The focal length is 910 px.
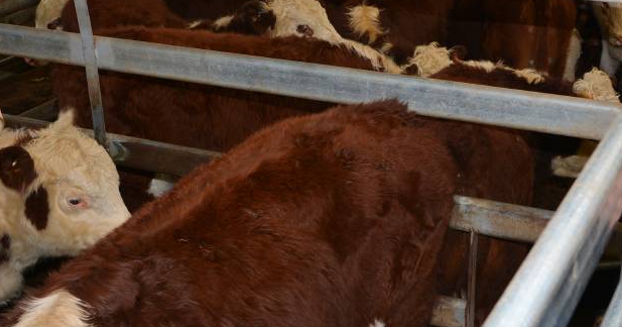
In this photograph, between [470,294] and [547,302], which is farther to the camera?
[470,294]

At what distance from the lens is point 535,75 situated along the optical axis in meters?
4.21

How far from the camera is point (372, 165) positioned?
291 centimetres

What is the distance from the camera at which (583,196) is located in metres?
1.14

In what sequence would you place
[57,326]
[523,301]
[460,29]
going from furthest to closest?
[460,29], [57,326], [523,301]

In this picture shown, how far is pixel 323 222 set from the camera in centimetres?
272

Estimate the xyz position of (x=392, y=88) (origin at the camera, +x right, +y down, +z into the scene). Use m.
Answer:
(0.28, -0.26, 3.09)

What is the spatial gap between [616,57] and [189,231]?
5.53 metres

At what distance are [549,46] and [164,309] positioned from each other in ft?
16.0

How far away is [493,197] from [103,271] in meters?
1.94

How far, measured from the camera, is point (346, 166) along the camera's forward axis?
9.40 feet

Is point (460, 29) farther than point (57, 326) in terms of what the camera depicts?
Yes

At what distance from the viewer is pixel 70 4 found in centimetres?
569

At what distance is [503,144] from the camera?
3855 mm

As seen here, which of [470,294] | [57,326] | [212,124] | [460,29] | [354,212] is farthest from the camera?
[460,29]

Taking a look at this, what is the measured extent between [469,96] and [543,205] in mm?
3018

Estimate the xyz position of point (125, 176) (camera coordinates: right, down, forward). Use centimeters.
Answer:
(-95, 7, 471)

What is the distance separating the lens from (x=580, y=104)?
2.68m

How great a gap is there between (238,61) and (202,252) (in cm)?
97

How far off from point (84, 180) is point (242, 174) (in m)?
1.17

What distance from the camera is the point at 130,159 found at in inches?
152

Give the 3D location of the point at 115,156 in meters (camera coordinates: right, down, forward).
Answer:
(-0.83, -0.03, 3.91)

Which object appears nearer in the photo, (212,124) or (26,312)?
(26,312)
